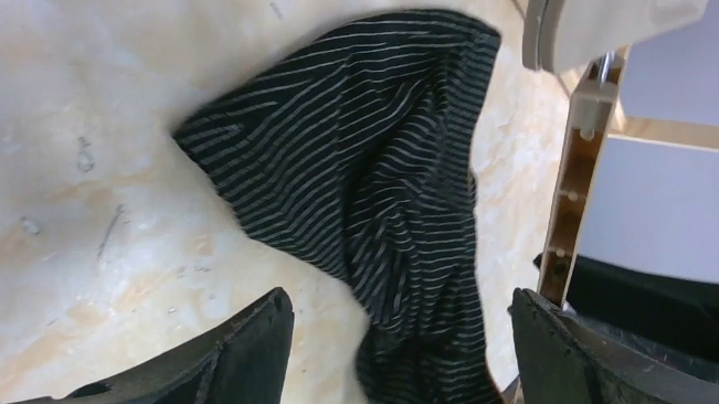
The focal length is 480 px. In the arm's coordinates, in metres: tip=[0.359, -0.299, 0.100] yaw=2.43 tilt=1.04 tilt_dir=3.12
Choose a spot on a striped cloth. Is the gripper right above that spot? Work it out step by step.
Striped cloth: pixel (327, 148)
Where the gripper would land: (236, 249)
Offset right in the image ~ 0.043 m
Offset up in the image ~ 0.039 m
Image right, in the arm's axes = (cos(yaw), sin(yaw)) = (cos(2.43), sin(2.43)) = (-0.757, 0.653)
Image up, in the arm's axes = (-sin(yaw), cos(yaw)) = (-0.653, -0.757)
Move = offset right * image right + offset up * image up = 0.043 * (-0.757, 0.653) + 0.039 * (-0.653, -0.757) = (-0.058, -0.001) m
Goal = tip + move = (0.359, -0.299) + (-0.058, -0.001) = (0.301, -0.300) m
Length of the move = sqrt((-0.058)**2 + (-0.001)**2) = 0.058 m
Lined up (within 0.02 m)? 0.058 >= 0.02, so no
